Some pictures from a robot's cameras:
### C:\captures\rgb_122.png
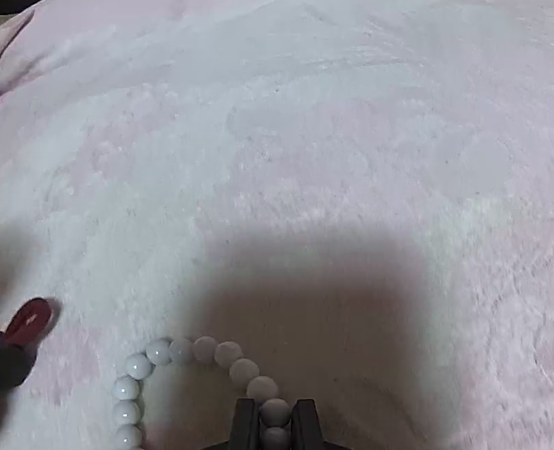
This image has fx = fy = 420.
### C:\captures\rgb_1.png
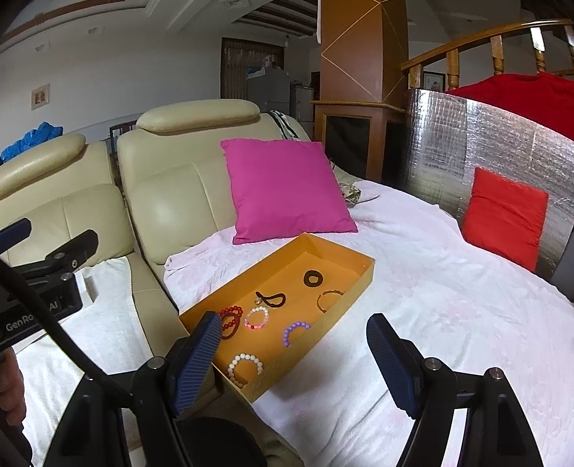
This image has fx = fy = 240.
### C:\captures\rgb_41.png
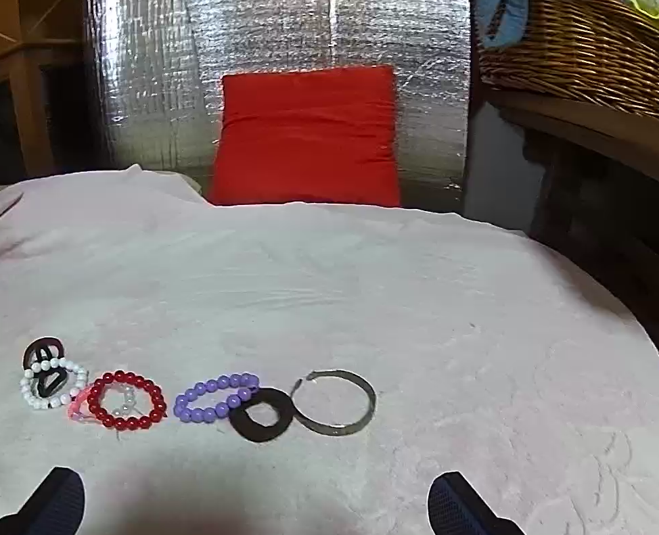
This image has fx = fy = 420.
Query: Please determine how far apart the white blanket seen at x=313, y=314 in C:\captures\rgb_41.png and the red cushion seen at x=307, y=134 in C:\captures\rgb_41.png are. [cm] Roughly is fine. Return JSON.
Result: {"result_cm": 58}
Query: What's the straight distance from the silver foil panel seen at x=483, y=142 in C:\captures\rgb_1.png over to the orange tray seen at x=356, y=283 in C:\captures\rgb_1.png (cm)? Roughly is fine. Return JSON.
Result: {"result_cm": 101}
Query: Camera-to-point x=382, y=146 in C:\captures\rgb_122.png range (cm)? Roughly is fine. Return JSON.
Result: {"result_cm": 20}
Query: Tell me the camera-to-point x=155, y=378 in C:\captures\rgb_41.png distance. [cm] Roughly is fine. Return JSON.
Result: {"result_cm": 30}
